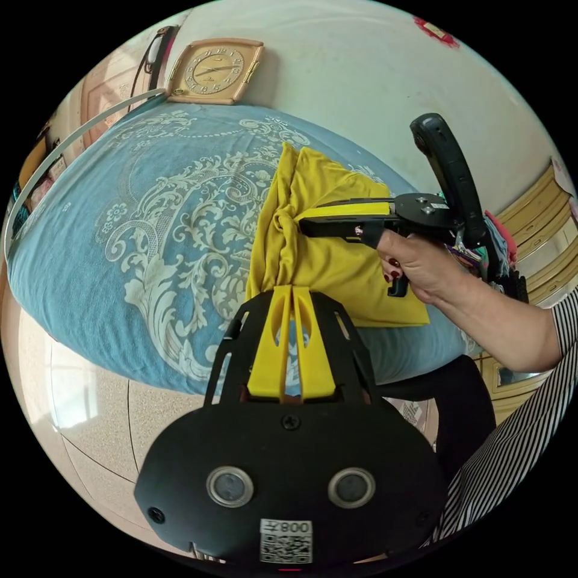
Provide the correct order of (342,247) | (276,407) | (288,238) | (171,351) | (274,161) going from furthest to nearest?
(274,161), (342,247), (288,238), (171,351), (276,407)

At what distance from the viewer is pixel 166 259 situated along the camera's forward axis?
249mm

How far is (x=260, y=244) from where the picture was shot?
0.928 ft

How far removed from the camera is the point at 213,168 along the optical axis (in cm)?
37.1

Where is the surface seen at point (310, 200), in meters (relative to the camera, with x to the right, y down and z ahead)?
(0.054, -0.243, 0.400)

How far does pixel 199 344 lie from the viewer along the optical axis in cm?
22.5

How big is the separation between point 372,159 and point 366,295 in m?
1.227

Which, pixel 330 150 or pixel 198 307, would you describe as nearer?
pixel 198 307

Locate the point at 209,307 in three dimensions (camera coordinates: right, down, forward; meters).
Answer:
(-0.128, 0.022, 0.250)

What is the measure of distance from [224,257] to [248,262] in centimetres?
4.7

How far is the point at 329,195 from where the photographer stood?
1.440 ft

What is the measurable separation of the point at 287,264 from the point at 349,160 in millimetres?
875

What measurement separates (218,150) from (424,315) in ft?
2.757

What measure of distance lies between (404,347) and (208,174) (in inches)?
27.45

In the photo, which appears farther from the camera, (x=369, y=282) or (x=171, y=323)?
(x=369, y=282)

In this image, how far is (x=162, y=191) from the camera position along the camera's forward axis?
0.290 metres

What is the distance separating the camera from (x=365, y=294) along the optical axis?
35.8cm

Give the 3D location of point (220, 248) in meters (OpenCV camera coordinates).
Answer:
(-0.132, -0.086, 0.298)

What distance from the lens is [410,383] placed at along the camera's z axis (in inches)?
25.43

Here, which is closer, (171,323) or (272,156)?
(171,323)

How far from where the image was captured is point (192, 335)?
0.226 metres

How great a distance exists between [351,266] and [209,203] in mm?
355

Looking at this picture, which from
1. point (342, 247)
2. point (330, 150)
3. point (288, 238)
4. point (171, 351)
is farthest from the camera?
point (330, 150)
